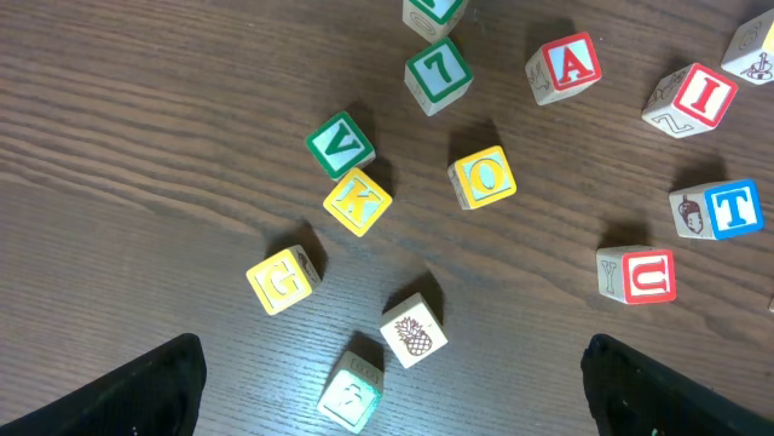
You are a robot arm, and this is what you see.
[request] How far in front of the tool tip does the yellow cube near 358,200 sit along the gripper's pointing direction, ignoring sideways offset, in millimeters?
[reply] roughly 138 millimeters
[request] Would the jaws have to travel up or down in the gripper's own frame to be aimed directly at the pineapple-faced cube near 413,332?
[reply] down
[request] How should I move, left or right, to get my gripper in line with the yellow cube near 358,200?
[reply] left
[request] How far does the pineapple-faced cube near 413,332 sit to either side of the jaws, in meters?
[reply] 0.014 meters to the right
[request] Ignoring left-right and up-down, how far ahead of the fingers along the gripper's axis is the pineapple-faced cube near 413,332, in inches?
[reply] roughly 4.1 inches
